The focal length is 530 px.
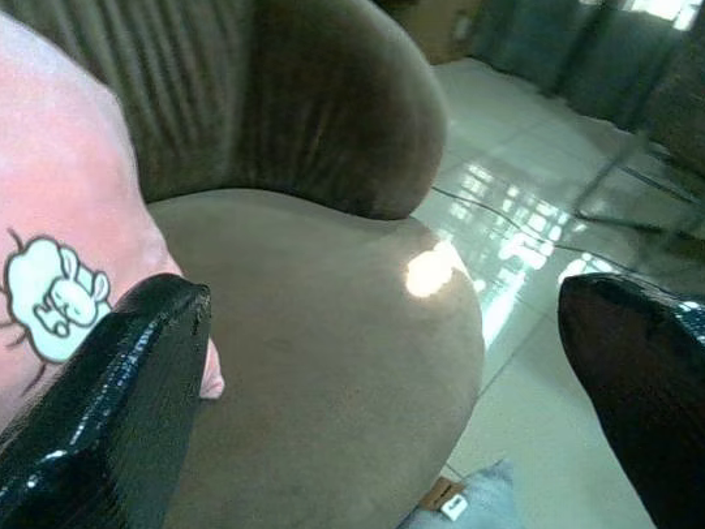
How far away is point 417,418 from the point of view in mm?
554

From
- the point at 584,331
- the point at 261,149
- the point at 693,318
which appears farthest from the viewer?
the point at 261,149

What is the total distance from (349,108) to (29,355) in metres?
0.554

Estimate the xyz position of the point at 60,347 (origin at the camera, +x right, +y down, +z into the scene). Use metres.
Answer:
(-0.182, 0.052, 0.328)

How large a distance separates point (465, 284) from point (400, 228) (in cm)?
13.8

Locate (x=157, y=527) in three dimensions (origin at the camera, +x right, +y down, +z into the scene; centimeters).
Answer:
(-2.9, 3.9, 7.8)

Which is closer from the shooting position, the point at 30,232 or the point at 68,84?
the point at 30,232

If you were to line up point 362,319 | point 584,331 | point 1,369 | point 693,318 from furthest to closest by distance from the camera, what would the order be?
point 362,319 → point 1,369 → point 584,331 → point 693,318

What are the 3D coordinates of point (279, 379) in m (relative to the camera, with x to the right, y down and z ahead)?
(-0.071, 0.112, 0.513)

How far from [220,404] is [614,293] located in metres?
0.438

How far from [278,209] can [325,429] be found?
0.375 metres

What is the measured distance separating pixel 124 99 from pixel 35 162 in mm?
290

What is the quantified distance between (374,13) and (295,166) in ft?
0.808

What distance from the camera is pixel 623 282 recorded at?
0.088 metres

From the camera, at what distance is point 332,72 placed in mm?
737

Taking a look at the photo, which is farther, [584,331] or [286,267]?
[286,267]

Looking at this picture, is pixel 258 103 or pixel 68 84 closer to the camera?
pixel 68 84

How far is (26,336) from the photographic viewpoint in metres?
0.312

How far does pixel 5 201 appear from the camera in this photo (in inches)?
13.28

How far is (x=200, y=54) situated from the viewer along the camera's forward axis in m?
0.681

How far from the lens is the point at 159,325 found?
74mm

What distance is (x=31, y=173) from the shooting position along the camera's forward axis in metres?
0.361

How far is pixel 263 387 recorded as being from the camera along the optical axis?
501 mm
